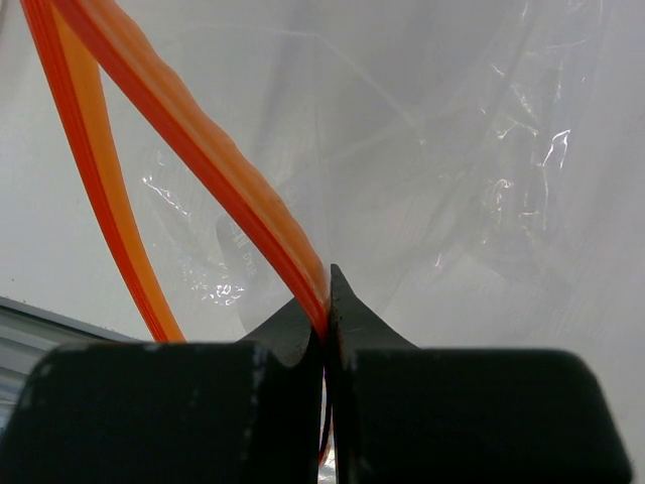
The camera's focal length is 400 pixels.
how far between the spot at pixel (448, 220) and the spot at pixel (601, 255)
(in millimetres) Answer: 118
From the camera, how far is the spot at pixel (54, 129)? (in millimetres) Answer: 289
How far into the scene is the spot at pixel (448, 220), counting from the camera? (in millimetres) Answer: 291
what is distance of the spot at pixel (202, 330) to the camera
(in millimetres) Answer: 325
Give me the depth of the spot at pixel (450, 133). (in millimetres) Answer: 276
